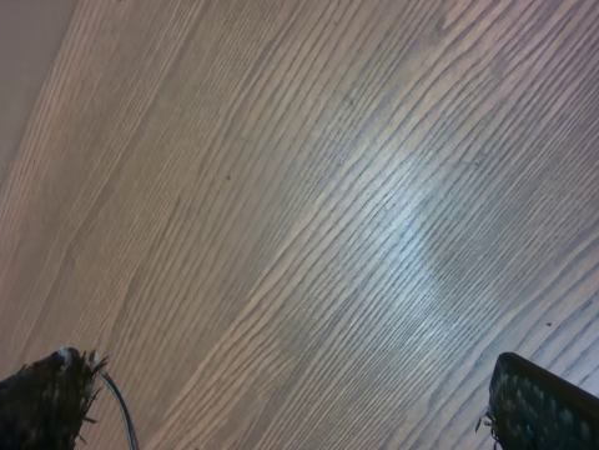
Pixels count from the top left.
Tell me the distance between the camera and the spot at 292,373. [inches] Digits only.
14.0

Tell me which of the spot at 155,161 and the spot at 486,379 sits nearer to the lens.
spot at 486,379

Given the spot at 481,208 and the spot at 191,26, return the one farther from the camera.
spot at 191,26

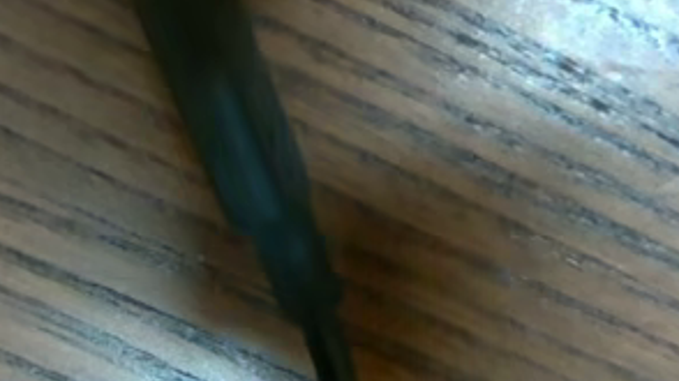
Tell me the distance between the camera and the spot at 310,58. [inches] Digits only.
2.9

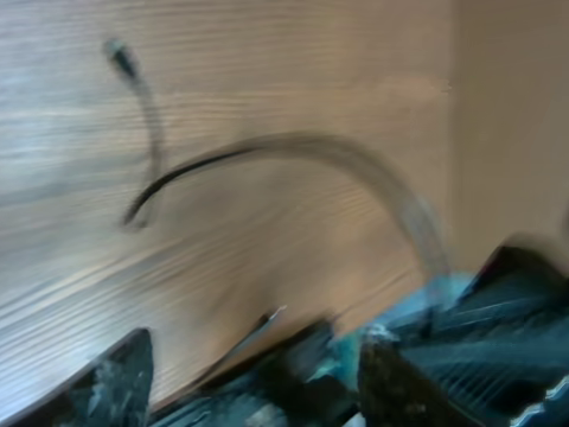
Tell me the distance between the camera and the spot at 43,38. [inches] Digits only.
13.3

